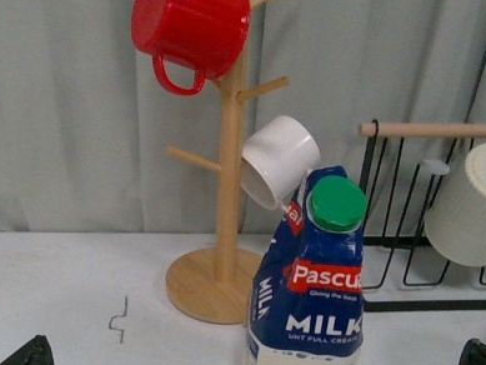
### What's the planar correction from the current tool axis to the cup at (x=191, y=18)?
15 millimeters to the left / 28 millimeters up

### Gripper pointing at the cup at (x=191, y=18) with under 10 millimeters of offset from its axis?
No

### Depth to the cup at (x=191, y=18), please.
353 millimeters

